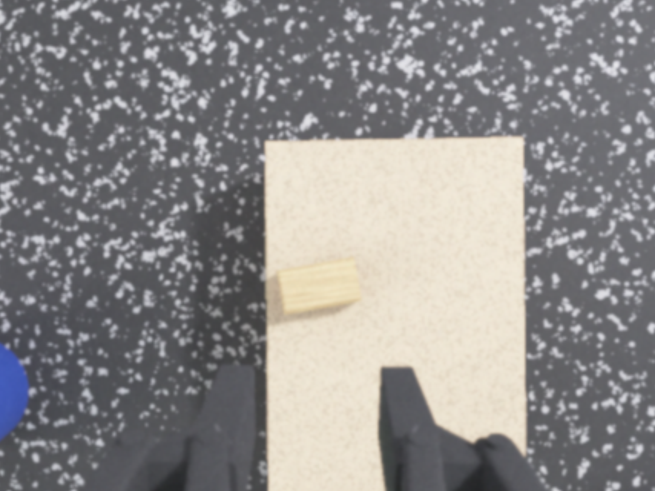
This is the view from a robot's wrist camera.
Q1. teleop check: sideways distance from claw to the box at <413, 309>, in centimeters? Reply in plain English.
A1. The lateral move that lines the hand up with the box at <413, 309> is 4 centimeters right.

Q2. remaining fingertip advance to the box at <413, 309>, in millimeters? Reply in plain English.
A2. Along the gripper's pointing direction, the box at <413, 309> lies ahead of the fingertips by 159 millimeters.

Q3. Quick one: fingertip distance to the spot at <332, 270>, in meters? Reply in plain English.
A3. The straight-line distance between the gripper tips and the spot at <332, 270> is 0.15 meters.

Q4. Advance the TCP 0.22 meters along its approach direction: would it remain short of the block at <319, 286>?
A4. No.

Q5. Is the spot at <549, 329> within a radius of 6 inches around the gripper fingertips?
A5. No.

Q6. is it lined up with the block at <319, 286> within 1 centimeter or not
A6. No.

